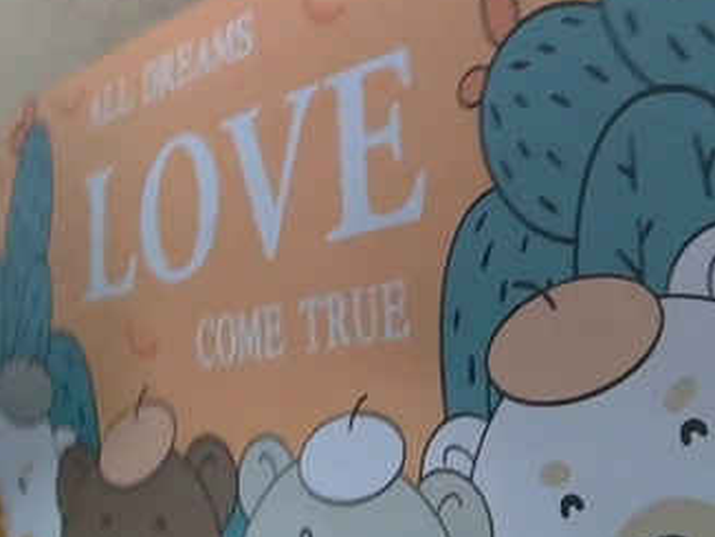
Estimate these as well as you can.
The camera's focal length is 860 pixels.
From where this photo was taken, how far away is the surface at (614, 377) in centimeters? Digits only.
8.5
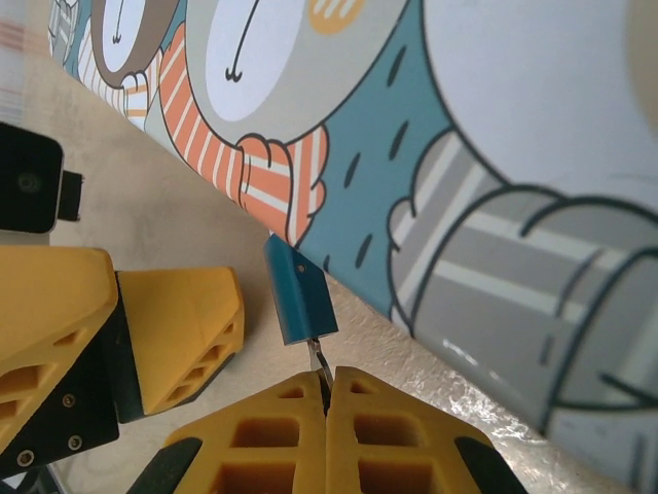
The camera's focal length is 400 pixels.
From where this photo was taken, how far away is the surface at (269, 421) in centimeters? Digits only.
7.3
